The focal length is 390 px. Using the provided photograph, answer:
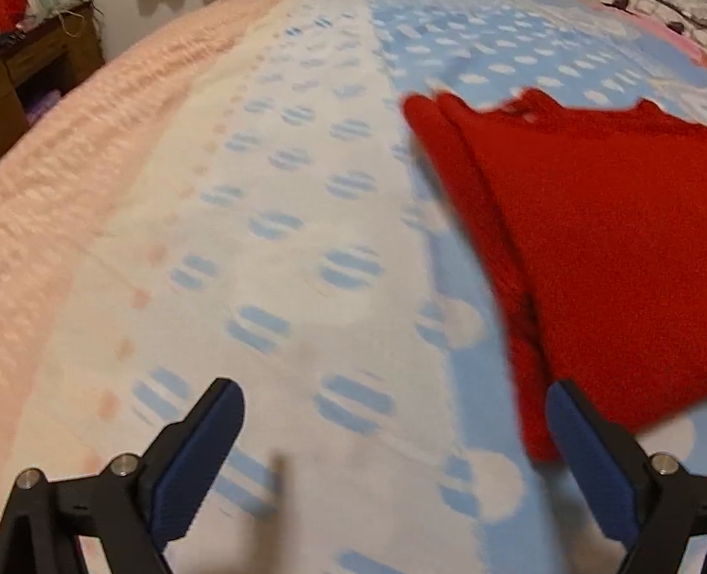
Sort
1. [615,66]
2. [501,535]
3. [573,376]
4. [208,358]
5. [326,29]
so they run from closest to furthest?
1. [501,535]
2. [573,376]
3. [208,358]
4. [615,66]
5. [326,29]

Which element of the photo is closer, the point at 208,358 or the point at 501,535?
the point at 501,535

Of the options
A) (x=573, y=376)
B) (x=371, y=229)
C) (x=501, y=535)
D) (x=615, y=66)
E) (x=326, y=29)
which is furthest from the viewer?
(x=326, y=29)

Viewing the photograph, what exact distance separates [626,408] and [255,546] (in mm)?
151

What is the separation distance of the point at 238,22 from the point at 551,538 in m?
0.873

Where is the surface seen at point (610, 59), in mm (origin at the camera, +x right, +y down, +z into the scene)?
(377, -342, 414)

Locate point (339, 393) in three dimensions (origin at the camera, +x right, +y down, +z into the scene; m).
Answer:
(-0.006, 0.043, 0.153)

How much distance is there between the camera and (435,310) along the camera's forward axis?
0.174 metres

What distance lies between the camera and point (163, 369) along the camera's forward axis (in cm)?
16.5

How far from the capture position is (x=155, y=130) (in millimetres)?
323

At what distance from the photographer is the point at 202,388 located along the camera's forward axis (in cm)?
15.8

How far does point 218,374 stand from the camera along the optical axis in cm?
16.2

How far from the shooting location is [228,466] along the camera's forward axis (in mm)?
135

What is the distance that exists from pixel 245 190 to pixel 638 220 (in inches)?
9.70

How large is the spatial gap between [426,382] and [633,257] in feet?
0.416

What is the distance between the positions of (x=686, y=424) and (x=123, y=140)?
18.50 inches

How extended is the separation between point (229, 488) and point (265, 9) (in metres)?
0.921

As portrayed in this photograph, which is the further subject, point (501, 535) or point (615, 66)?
point (615, 66)

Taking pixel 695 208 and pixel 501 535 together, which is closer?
pixel 501 535

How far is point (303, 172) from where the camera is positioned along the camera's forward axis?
254 millimetres

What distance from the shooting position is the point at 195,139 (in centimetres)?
30.4

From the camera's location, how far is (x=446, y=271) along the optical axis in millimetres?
189

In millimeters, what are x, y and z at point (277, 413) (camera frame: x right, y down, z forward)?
(-31, 51, 149)
